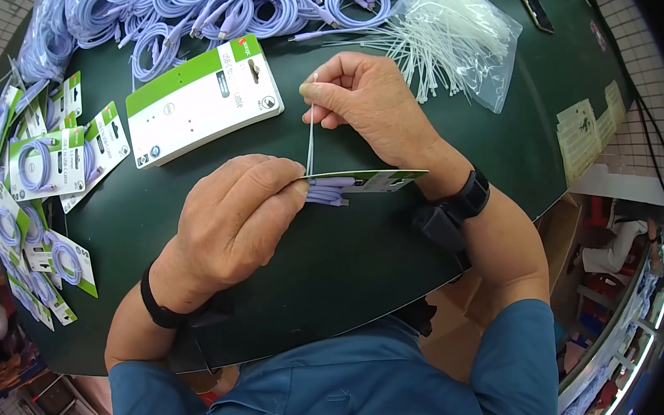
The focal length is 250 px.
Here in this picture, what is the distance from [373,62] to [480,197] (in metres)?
0.16

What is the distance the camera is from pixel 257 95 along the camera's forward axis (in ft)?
0.76

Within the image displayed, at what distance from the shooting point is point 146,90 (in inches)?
8.46

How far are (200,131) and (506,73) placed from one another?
0.42 meters

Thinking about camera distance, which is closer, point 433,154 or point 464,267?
point 433,154

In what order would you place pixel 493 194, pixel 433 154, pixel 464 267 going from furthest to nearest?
pixel 464 267 → pixel 493 194 → pixel 433 154

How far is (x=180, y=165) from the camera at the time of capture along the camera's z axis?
0.892 ft

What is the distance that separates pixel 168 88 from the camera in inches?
8.61

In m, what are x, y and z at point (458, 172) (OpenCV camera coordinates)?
(0.116, -0.031, 0.209)

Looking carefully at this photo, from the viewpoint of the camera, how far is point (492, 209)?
0.752ft

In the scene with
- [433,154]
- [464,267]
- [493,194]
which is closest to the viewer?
[433,154]

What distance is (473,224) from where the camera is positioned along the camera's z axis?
0.780ft

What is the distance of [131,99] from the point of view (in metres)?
0.21

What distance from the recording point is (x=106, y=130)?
0.25 meters

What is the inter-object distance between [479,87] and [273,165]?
12.19 inches

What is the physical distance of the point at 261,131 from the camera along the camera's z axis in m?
0.28

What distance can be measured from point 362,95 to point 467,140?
0.18m

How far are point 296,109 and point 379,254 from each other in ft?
0.64

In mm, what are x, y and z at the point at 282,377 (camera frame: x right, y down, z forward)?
(-51, 195, 240)

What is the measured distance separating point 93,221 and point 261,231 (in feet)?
1.13

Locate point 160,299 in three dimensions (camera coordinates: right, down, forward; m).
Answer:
(-0.153, 0.087, 0.181)

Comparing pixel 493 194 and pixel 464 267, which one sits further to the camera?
pixel 464 267
